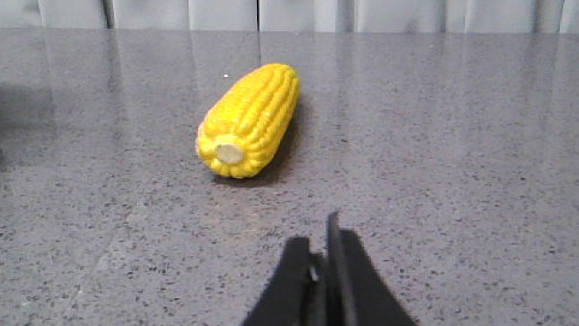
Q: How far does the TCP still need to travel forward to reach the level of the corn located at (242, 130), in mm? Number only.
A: 234
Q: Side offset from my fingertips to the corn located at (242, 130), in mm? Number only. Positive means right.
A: -47
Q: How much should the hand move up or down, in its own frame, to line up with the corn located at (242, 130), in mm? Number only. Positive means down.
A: 62
